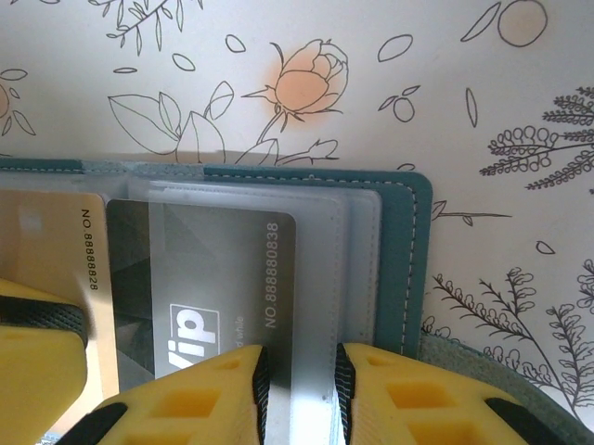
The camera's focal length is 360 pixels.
Guess how far the grey-white credit card at [214, 260] is from the lens.
Answer:
3.6 inches
Q: distance between the spot at [539, 92] and the grey-white credit card at [214, 260]?
Answer:
3.3 inches
Estimate depth: the spot at [4, 310].
Answer:
3.9 inches
the camera and the spot at [539, 92] more than 1 inch apart? Answer yes or no.
Answer:
yes
